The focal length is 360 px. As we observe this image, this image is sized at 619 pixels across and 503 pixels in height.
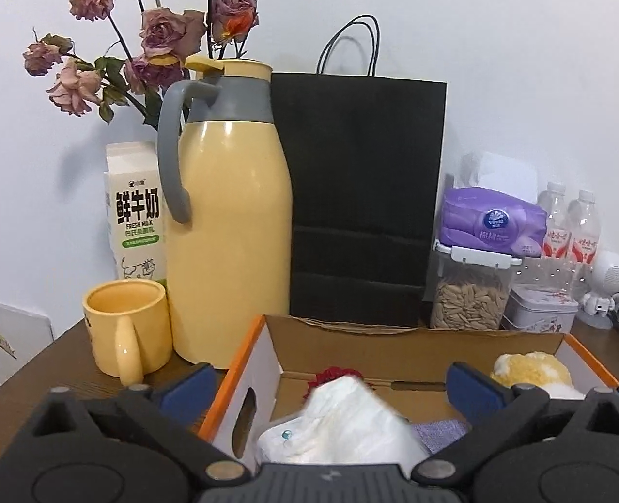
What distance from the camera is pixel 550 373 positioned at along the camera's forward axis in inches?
8.31

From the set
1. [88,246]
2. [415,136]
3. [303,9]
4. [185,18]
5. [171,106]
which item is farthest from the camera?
[88,246]

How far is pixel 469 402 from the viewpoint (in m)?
0.110

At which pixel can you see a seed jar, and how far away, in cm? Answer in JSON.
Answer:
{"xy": [471, 294], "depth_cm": 42.5}

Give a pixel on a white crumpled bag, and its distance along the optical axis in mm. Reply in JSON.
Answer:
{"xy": [345, 422], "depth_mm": 193}

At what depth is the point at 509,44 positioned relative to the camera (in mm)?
443

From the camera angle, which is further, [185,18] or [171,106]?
[185,18]

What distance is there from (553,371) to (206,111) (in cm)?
36.8

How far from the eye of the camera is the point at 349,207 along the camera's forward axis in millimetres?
448

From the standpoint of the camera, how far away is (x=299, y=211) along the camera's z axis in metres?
0.461

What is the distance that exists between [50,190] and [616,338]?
1.119m

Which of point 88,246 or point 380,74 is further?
point 88,246

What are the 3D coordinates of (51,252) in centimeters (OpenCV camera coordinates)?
(-57.9, -0.9, 66.0)

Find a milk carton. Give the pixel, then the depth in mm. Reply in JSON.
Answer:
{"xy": [134, 214], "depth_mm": 416}

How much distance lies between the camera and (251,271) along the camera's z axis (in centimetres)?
34.3

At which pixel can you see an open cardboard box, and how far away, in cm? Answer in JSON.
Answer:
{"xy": [412, 350], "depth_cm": 32.9}

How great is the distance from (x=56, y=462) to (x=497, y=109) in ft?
1.992

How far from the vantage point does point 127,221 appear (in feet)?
1.355

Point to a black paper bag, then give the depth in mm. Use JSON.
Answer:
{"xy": [359, 185], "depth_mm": 438}

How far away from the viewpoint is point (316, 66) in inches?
19.74

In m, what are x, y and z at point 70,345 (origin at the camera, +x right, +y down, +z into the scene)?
(-0.298, 0.109, 0.366)

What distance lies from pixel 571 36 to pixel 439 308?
0.528 metres

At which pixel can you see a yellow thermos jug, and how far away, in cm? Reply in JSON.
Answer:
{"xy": [226, 214], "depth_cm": 31.8}
